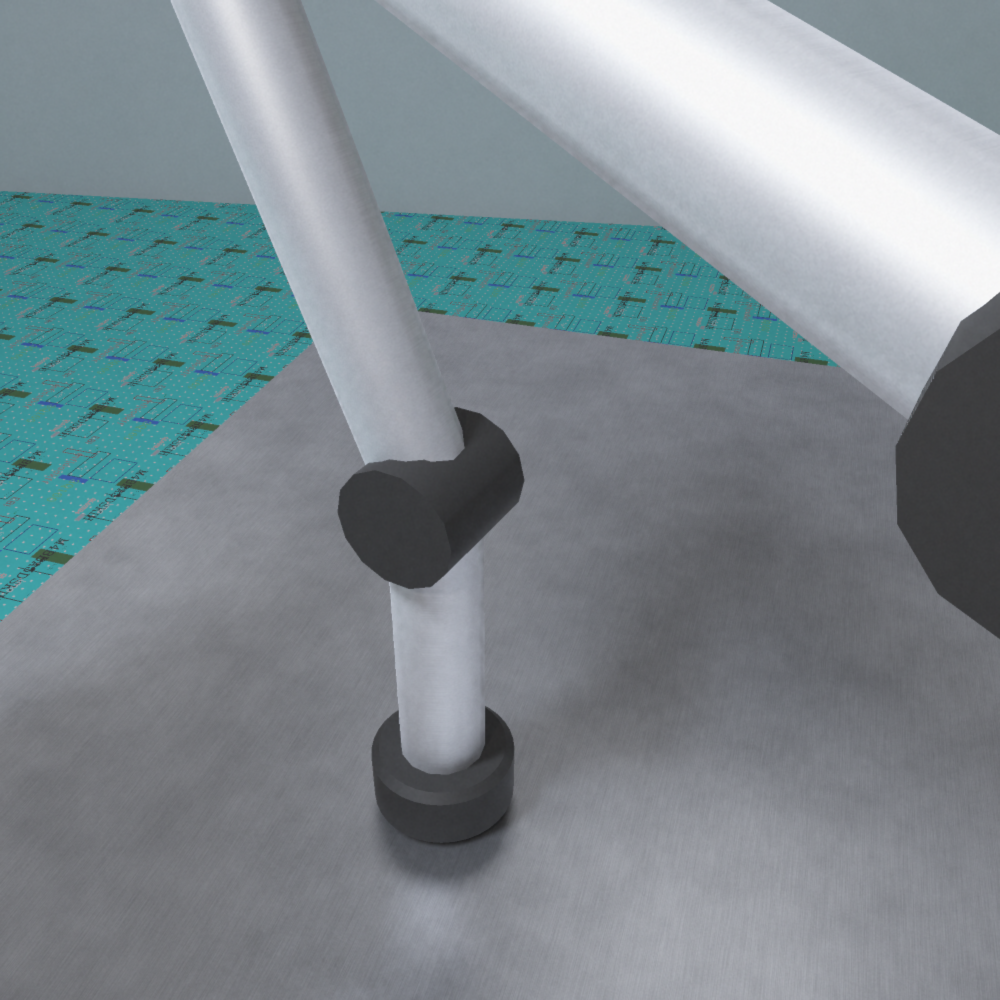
What is the true 3D distance from point <479, 756> to point <447, 706>? Answer: Between point <479, 756> and point <447, 706>, the distance is 0.047 m.
Estimate depth: point <479, 756>. Answer: From the lens, point <479, 756> is about 0.482 m away.
depth from camera for point <457, 149> Answer: Relative to the camera, point <457, 149> sits at a depth of 3.571 m.
